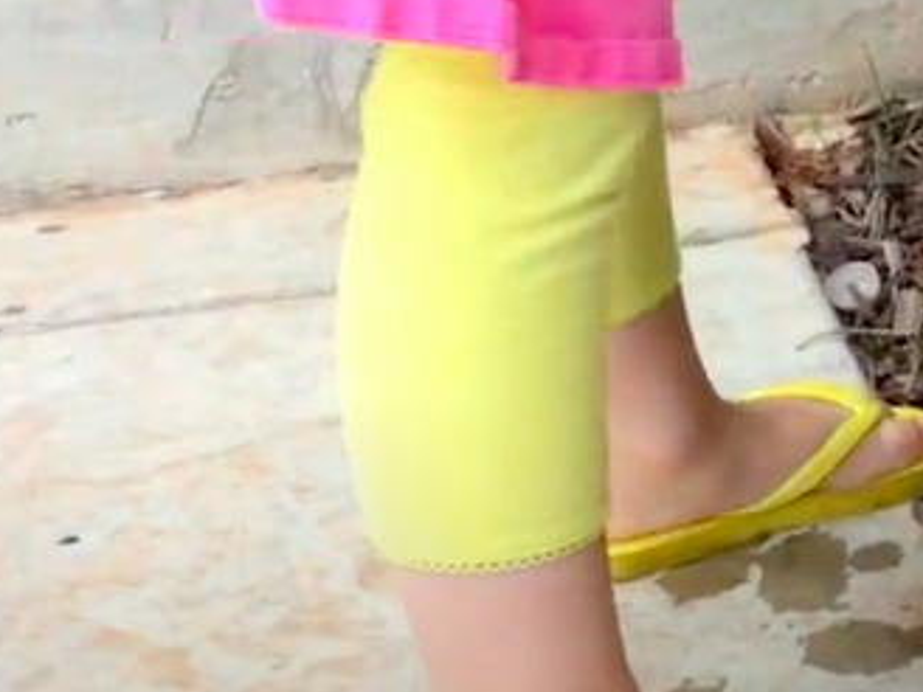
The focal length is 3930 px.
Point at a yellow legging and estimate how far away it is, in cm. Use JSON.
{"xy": [491, 305], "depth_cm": 105.2}
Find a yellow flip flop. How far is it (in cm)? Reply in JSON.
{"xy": [806, 485], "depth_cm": 129.0}
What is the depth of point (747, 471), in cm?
128.2
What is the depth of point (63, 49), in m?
1.65
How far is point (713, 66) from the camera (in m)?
1.71
